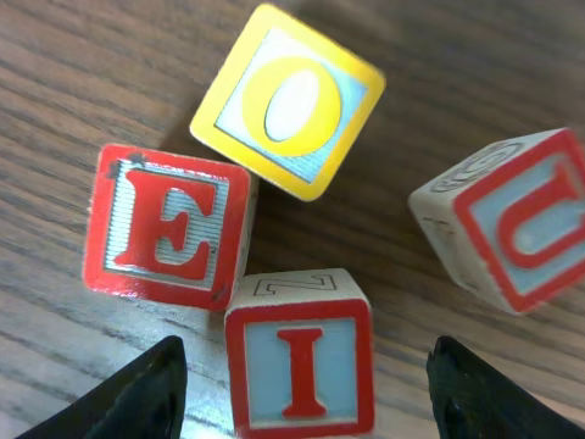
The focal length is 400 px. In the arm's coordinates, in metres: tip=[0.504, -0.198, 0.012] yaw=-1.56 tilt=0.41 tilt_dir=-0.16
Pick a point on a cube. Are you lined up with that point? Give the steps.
Cube: pixel (299, 311)
Going straight down, the gripper lands at: (300, 359)
Error right in the picture ≈ -0.001 m
Error up in the picture ≈ 0.015 m
Picture right, in the arm's axes = (cos(yaw), sin(yaw)) = (cos(-1.56), sin(-1.56)) = (0.011, -1.000)
Picture up, in the arm's axes = (-sin(yaw), cos(yaw)) = (1.000, 0.011)
Move = error right × picture right + error up × picture up = -0.001 × (0.011, -1.000) + 0.015 × (1.000, 0.011) = (0.015, 0.001) m
New position = tip + move = (0.504, -0.198) + (0.015, 0.001) = (0.519, -0.197) m
Length of the move = √(0.015² + 0.001²) = 0.015 m
Lined up (within 0.02 m)? 0.015 < 0.02, so yes
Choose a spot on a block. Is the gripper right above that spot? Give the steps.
Block: pixel (294, 93)
Going straight down, the gripper lands at: (300, 359)
Error right in the picture ≈ -0.002 m
Error up in the picture ≈ 0.059 m
Picture right, in the arm's axes = (cos(yaw), sin(yaw)) = (cos(-1.56), sin(-1.56)) = (0.011, -1.000)
Picture up, in the arm's axes = (-sin(yaw), cos(yaw)) = (1.000, 0.011)
Move = error right × picture right + error up × picture up = -0.002 × (0.011, -1.000) + 0.059 × (1.000, 0.011) = (0.059, 0.003) m
New position = tip + move = (0.504, -0.198) + (0.059, 0.003) = (0.563, -0.195) m
Length of the move = √(0.059² + 0.003²) = 0.059 m
Lined up (within 0.02 m)? 0.059 ≥ 0.02, so no
